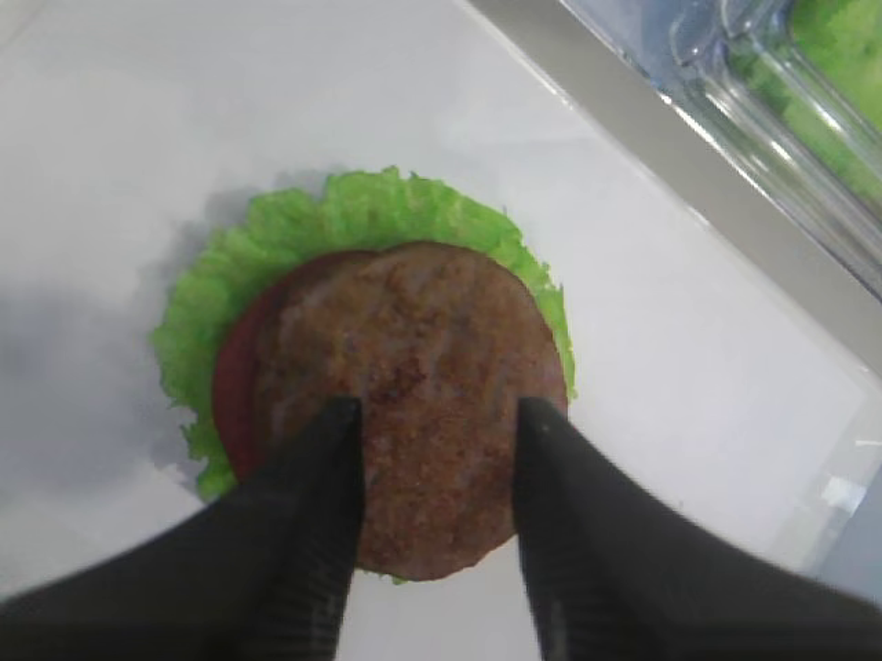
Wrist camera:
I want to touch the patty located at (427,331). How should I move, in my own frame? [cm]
0.3 cm left; 0.8 cm up; 3.5 cm forward.
